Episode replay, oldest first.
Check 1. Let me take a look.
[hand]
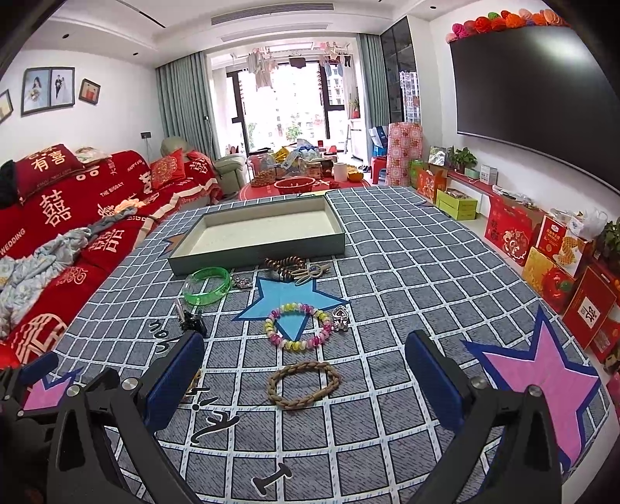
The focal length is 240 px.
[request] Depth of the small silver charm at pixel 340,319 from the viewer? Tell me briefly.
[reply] I'd say 247 mm.
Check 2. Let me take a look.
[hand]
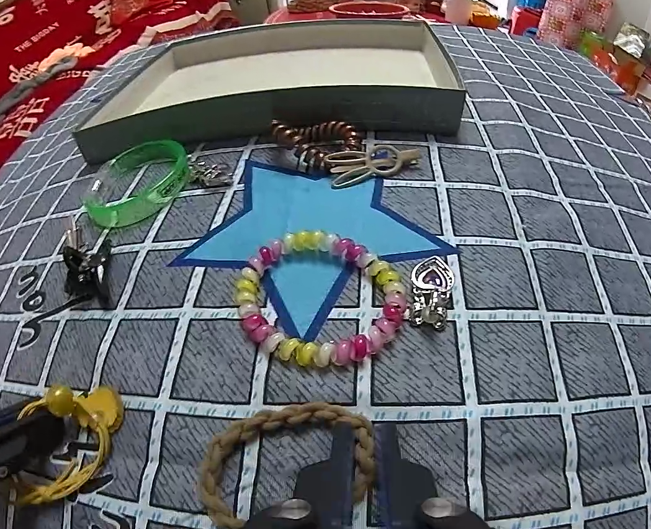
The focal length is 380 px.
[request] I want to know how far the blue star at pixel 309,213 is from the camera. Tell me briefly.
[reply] Roughly 195 mm from the viewpoint.
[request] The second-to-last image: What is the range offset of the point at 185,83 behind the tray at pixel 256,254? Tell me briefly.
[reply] 2077 mm farther.
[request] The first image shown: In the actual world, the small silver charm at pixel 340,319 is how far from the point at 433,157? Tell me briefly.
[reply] Estimated: 2876 mm.
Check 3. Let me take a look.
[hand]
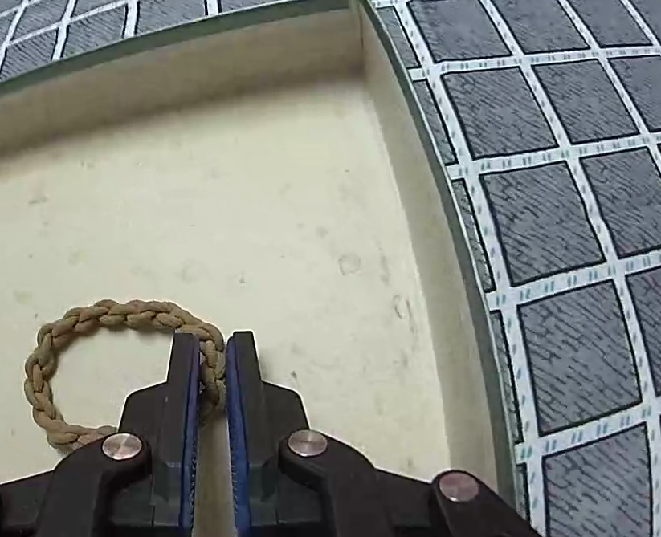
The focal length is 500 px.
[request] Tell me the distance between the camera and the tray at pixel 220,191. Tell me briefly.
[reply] Estimated at 152 mm.
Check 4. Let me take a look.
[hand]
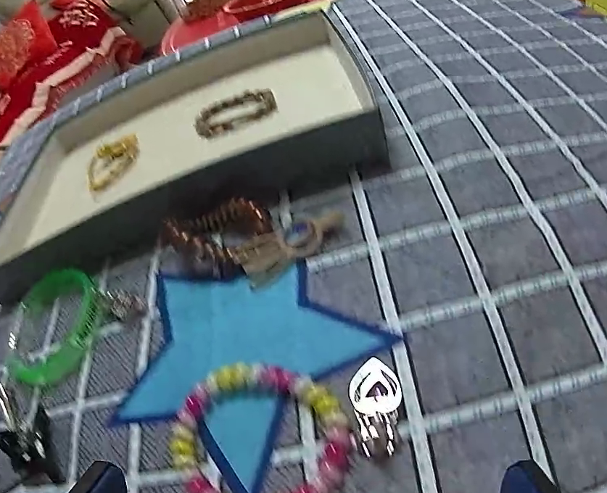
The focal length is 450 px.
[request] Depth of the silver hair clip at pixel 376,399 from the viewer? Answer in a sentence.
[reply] The camera is 149 mm from the silver hair clip at pixel 376,399.
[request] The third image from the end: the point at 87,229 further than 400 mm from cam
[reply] nope
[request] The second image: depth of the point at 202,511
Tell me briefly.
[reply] I'd estimate 105 mm.
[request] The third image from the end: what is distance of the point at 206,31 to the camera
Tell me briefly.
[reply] That's 1779 mm.
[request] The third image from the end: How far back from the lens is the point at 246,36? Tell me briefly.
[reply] Looks like 372 mm.
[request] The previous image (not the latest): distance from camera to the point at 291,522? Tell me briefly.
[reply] Roughly 66 mm.
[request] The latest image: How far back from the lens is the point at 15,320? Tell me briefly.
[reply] 262 mm from the camera.
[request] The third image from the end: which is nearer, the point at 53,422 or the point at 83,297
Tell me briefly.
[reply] The point at 53,422, I think.
